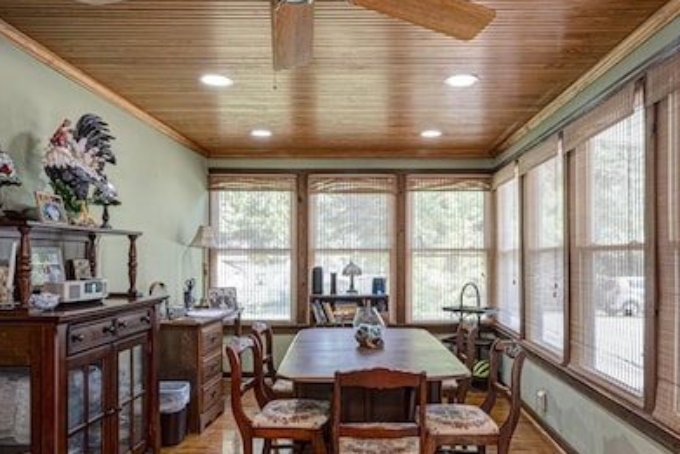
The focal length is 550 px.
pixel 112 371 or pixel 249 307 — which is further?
pixel 249 307

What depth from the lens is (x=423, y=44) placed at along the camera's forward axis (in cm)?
287

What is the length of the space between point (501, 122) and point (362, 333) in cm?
221

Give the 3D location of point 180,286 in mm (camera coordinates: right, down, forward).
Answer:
(-1445, 551, 5119)

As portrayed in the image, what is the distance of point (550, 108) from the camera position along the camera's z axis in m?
3.89

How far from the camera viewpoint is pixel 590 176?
3219 mm

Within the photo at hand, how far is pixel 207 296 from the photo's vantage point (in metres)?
5.33

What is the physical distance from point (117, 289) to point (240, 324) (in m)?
1.81

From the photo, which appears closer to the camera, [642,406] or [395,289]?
[642,406]

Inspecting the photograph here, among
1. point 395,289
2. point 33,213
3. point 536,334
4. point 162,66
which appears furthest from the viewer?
point 395,289

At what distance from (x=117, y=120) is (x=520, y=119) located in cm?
301

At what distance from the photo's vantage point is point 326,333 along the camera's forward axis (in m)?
4.06

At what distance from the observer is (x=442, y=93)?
3.68m

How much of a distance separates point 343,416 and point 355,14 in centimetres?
204

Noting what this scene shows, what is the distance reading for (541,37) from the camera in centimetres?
274

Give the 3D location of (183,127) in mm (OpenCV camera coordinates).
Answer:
(-1306, -830, 4815)

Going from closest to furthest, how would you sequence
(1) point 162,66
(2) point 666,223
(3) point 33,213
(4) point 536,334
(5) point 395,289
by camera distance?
(2) point 666,223
(3) point 33,213
(1) point 162,66
(4) point 536,334
(5) point 395,289

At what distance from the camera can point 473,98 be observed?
3.79 meters

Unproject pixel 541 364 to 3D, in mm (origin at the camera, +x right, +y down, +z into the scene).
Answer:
(1525, 1036, 3940)

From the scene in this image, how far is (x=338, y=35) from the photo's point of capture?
2792 mm

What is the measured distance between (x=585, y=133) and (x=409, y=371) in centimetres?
188

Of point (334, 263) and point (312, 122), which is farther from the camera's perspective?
point (334, 263)

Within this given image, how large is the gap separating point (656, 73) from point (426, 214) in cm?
345
